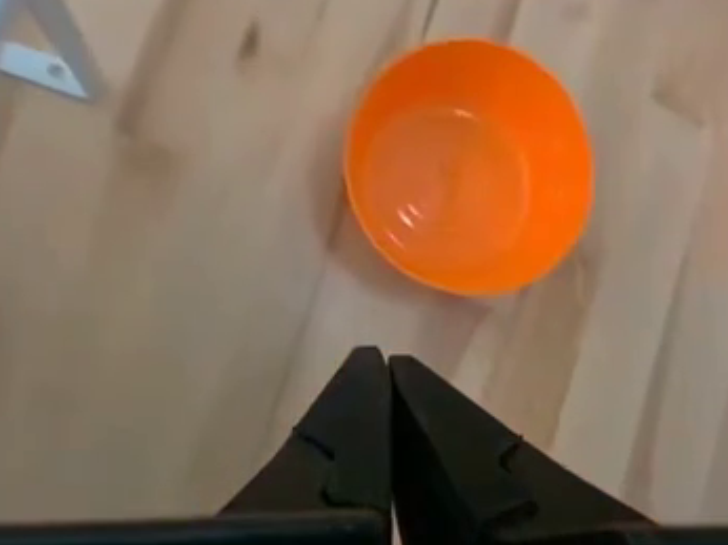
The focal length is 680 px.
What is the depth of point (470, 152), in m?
0.36
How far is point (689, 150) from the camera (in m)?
0.38
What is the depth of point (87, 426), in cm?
31.7
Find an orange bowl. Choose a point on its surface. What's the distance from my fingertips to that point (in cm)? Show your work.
Where the fingertips would meet: pixel (395, 382), depth ≈ 11.0 cm
Orange bowl: pixel (468, 152), depth ≈ 35.5 cm
Ahead = object depth - fingertip depth = 35.5 - 11.0 = 24.5 cm
Right of the fingertips ≈ 6.1 cm
Down from the fingertips ≈ -7.7 cm
Total distance = sqrt(ahead^2 + right^2 + down^2) = sqrt(24.5^2 + 6.1^2 + (-7.7)^2) = 26.4 cm
